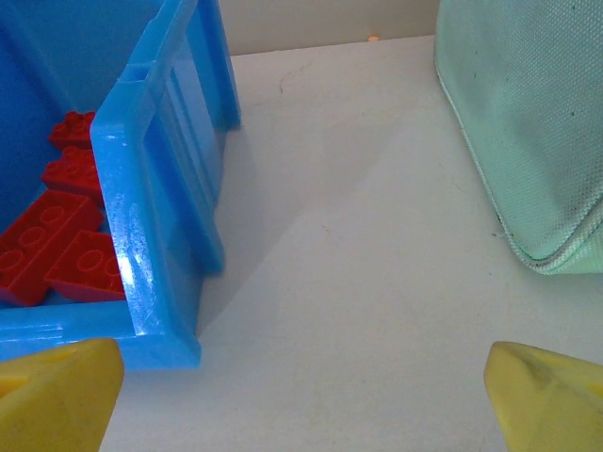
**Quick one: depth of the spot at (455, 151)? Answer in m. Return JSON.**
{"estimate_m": 0.252}

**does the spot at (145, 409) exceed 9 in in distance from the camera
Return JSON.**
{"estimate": false}

